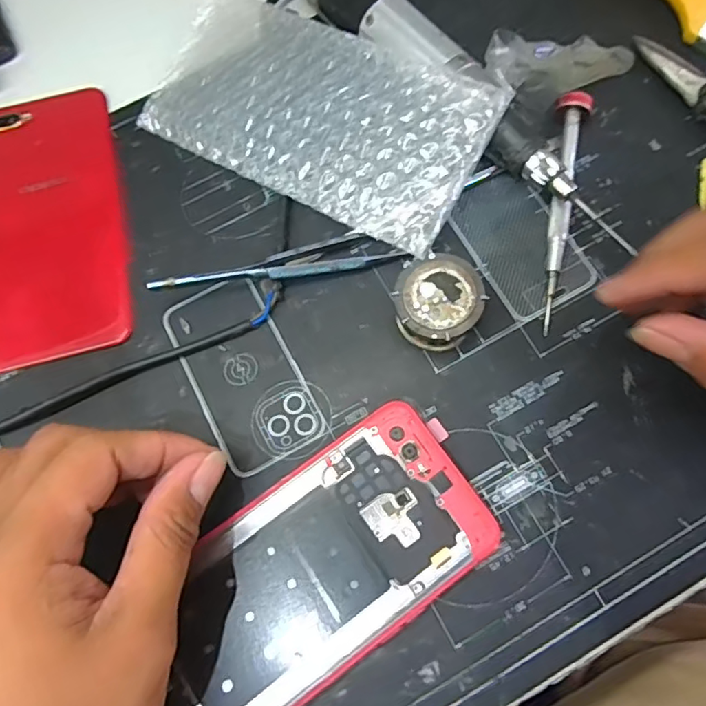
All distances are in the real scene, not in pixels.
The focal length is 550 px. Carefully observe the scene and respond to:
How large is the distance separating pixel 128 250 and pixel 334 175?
11.1 centimetres

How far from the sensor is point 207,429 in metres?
0.253

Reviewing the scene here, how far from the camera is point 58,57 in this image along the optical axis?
325mm

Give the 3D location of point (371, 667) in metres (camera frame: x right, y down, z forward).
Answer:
(0.008, 0.125, 0.223)

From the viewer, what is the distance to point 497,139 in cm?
25.2

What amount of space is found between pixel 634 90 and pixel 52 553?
1.069 ft

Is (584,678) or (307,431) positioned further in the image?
(584,678)

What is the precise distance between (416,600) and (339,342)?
11.5 centimetres

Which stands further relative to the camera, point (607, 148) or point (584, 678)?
point (584, 678)

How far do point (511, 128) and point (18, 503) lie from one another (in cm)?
24.6

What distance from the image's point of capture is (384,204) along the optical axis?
247 millimetres

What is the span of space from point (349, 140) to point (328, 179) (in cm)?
2.1

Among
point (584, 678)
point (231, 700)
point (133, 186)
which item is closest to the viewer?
point (231, 700)

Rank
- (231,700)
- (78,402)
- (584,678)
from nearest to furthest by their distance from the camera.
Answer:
(231,700)
(78,402)
(584,678)

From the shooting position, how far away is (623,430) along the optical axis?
23.6 cm

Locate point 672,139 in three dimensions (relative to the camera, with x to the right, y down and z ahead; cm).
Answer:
(16.3, -10.9, 26.9)

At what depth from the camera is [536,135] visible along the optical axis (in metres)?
0.251

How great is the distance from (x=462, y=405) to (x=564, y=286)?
76 millimetres

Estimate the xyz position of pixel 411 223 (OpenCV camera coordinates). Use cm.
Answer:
(2.6, -5.8, 24.3)

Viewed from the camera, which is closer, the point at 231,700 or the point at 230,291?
the point at 231,700

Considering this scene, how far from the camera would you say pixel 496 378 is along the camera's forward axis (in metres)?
0.248

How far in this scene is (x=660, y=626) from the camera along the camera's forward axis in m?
0.400

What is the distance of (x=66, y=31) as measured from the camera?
0.330 metres
